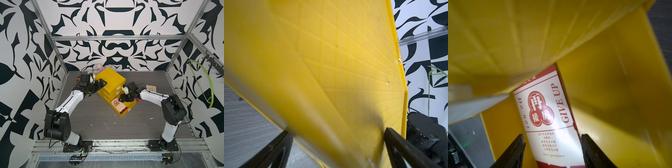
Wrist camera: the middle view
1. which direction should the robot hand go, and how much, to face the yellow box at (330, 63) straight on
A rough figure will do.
Left 0.00 m; up 0.07 m.
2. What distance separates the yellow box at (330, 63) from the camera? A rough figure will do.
Around 0.05 m.
